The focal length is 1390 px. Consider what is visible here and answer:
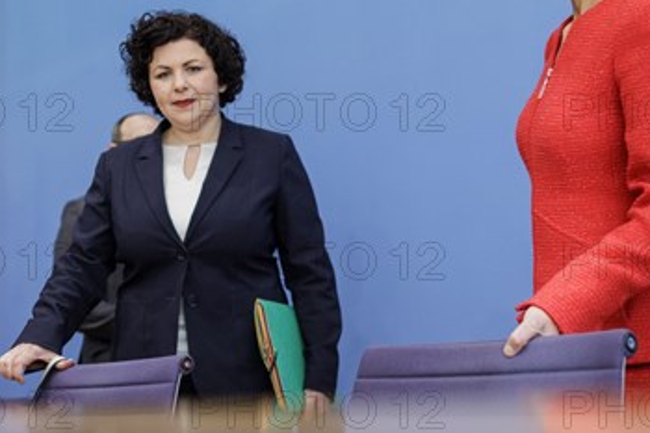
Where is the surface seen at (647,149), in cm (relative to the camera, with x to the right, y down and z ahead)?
(38, -8, 160)

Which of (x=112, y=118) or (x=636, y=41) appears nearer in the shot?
(x=636, y=41)

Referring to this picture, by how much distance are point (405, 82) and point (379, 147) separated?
212 millimetres

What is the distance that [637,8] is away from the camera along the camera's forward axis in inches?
66.2

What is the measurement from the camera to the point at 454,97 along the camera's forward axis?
387 centimetres

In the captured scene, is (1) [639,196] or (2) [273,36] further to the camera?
(2) [273,36]

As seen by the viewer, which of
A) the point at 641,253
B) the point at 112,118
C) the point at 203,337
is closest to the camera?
the point at 641,253

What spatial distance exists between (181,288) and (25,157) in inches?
125

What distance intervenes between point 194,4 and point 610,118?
3.27m

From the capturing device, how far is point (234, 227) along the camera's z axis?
268 centimetres

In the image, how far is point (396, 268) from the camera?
4.02 meters

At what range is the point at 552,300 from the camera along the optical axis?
1.57m

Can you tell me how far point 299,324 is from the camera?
2714 mm

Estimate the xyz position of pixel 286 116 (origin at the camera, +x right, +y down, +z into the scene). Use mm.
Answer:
(-120, -315, 4357)

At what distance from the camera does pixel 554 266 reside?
5.60 feet

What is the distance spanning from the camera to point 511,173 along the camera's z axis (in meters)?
3.73

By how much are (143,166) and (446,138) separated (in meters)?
1.34

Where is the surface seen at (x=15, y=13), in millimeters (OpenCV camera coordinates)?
(-1275, -835, 5743)

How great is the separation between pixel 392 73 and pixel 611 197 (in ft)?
7.83

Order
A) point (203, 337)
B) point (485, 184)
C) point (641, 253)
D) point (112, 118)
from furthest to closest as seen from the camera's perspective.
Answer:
1. point (112, 118)
2. point (485, 184)
3. point (203, 337)
4. point (641, 253)

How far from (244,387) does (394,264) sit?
1465 millimetres

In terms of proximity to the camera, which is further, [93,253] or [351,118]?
[351,118]

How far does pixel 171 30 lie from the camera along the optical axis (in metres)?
2.92
